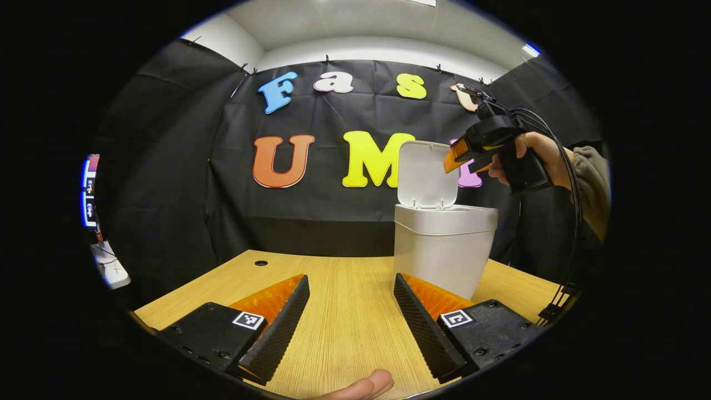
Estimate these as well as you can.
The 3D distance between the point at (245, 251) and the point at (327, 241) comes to 0.378 m.
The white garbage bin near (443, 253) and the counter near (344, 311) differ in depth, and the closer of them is the white garbage bin.
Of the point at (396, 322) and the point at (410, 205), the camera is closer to the point at (396, 322).
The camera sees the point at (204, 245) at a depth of 0.590 m.
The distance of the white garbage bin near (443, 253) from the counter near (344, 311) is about 0.253 m.
